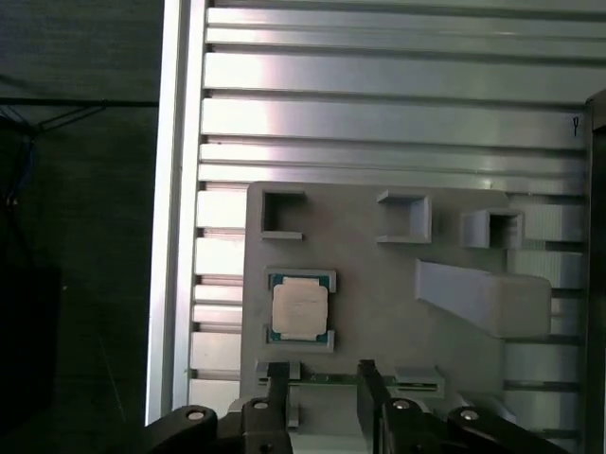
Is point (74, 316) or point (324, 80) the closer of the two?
point (324, 80)

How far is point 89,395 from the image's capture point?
1142mm

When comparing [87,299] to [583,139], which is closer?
[583,139]

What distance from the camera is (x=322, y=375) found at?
0.303m

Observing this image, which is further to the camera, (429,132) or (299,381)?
(429,132)

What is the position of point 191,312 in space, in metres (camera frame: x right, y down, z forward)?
(-0.093, 0.069, 0.318)

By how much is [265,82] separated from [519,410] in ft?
1.154

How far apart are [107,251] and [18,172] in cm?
33.4

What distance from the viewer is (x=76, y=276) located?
1158 millimetres

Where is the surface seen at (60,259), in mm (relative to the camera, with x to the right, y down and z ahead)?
(-752, 90, 1161)

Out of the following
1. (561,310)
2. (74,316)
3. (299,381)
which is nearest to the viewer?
(299,381)

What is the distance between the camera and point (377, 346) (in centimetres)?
30.8

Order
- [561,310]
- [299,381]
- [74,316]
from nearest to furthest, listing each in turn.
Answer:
[299,381] < [561,310] < [74,316]

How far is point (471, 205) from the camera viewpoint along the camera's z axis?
0.311 metres

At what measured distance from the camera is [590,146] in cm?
30.4

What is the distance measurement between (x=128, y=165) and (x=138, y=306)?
441 mm

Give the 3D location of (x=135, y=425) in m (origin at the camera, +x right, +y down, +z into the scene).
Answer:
(-0.506, 0.595, 1.139)

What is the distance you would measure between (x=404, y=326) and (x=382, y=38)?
24.6 cm

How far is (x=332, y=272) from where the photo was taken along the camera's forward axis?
29.8cm

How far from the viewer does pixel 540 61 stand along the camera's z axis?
321mm

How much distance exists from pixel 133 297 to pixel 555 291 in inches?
44.32

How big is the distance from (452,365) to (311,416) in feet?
0.406

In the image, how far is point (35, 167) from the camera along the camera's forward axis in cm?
117.5
